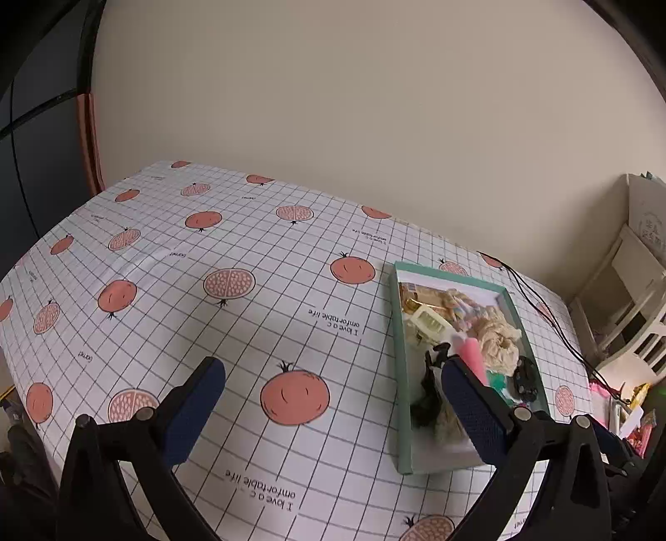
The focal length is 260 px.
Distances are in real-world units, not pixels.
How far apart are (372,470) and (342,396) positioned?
3.45 inches

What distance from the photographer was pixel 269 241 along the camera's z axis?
412 millimetres

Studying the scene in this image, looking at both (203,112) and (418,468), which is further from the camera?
(203,112)

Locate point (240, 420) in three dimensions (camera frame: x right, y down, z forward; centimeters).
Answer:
(-9.0, 13.1, 21.5)

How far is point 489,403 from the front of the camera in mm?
70

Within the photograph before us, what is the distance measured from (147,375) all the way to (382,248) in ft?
1.354

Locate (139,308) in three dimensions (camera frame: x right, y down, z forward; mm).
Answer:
(-259, 30, 271)

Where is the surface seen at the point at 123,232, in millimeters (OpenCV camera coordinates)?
(-406, -105, 367)

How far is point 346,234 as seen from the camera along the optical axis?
1.522 feet

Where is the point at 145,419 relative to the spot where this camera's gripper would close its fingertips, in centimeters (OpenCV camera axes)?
(-6.0, 0.8, -7.3)

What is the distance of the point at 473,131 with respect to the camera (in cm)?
40.8

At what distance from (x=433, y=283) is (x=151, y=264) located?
0.457 meters

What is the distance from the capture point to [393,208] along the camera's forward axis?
22.81 inches

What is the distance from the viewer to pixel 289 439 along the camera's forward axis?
212 mm

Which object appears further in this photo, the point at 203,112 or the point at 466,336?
the point at 203,112

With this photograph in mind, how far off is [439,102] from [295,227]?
0.405 meters

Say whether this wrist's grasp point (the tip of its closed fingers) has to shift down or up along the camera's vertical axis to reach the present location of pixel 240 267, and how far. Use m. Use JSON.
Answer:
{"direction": "up", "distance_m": 0.063}

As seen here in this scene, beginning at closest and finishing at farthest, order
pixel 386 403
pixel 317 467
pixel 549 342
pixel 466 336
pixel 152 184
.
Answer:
pixel 317 467, pixel 386 403, pixel 466 336, pixel 549 342, pixel 152 184

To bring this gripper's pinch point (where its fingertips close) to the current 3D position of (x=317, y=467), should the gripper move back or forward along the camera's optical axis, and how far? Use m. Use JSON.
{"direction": "forward", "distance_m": 0.065}

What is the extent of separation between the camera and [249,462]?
187 millimetres

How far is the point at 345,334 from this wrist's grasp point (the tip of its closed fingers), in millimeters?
183

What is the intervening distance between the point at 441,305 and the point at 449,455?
0.205m

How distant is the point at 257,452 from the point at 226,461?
33 millimetres

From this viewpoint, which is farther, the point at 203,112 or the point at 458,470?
the point at 203,112

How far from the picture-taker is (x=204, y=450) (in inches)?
7.21

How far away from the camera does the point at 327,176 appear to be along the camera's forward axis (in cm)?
58.4

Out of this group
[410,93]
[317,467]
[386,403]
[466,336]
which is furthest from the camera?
[410,93]
